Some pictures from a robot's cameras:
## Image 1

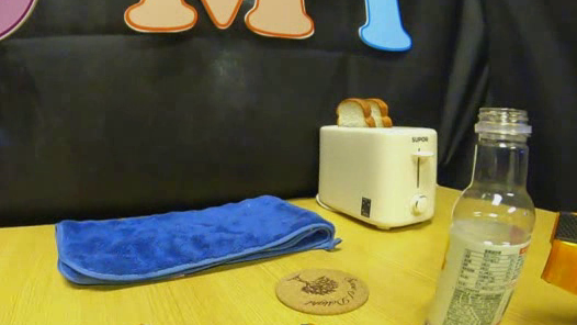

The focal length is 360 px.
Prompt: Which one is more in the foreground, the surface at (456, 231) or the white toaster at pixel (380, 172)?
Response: the surface at (456, 231)

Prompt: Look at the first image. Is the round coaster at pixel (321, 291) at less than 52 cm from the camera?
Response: yes

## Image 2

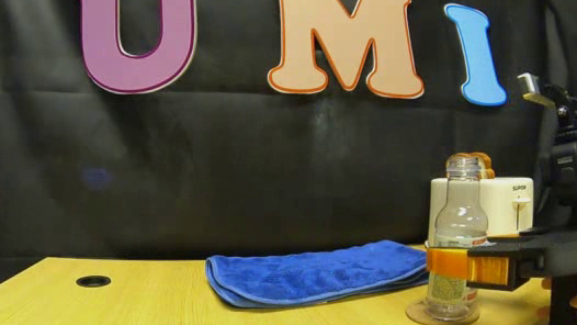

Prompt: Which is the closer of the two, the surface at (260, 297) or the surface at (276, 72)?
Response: the surface at (260, 297)

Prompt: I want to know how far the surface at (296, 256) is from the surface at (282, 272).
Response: roughly 8.4 cm

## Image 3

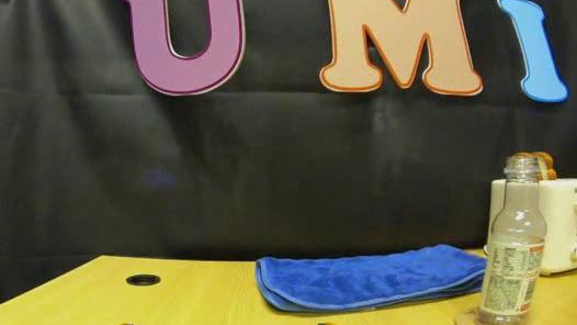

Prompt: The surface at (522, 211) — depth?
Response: roughly 28.9 cm

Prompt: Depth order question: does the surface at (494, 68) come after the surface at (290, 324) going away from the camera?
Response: yes

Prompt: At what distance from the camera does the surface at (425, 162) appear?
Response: roughly 61.0 cm

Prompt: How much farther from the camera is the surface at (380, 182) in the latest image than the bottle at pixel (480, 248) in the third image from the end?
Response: 41.8 cm

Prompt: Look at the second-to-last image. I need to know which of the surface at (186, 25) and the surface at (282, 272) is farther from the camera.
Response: the surface at (186, 25)

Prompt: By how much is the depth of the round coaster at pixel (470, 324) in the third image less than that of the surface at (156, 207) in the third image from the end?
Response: 23.8 cm

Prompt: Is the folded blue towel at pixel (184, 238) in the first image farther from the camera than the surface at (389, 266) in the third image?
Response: no

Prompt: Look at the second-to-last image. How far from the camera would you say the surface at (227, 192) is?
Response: roughly 59.8 cm

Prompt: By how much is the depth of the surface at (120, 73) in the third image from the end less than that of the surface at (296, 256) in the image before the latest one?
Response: 7.5 cm

